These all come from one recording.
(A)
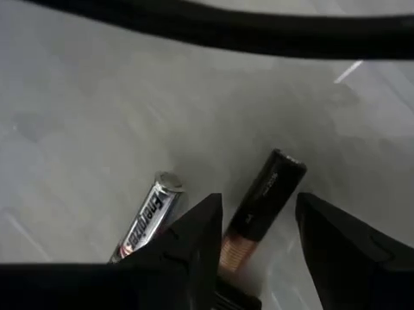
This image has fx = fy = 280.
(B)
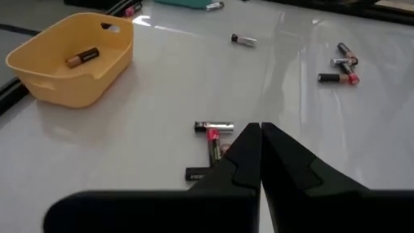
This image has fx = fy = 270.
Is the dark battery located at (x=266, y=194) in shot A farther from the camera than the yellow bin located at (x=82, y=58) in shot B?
no
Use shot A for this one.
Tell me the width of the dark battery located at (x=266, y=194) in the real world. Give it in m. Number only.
0.013
